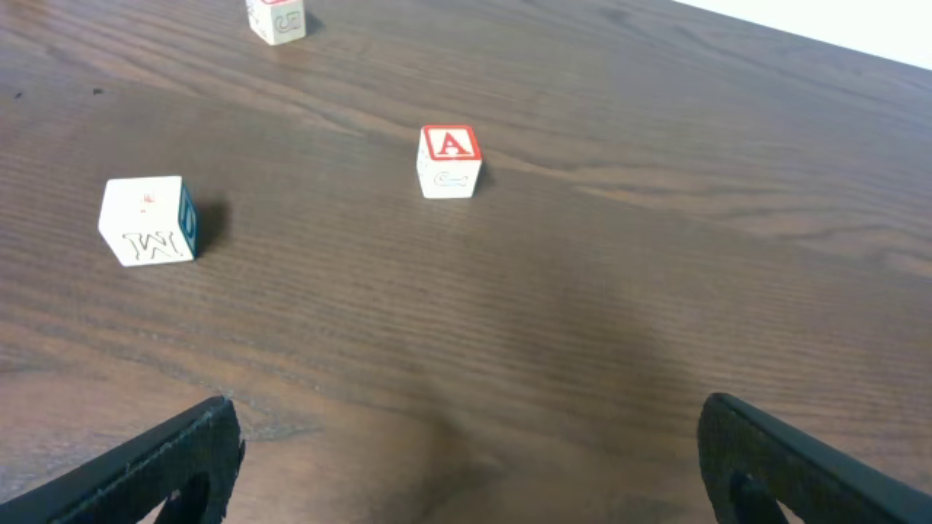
To slide the block at pixel column 147, row 224 to the horizontal centre of the photo, which way should it move, right or left?
right
If this photo were flipped top-to-bottom, on which side would the block at pixel column 147, row 224 appear, left or right?
left
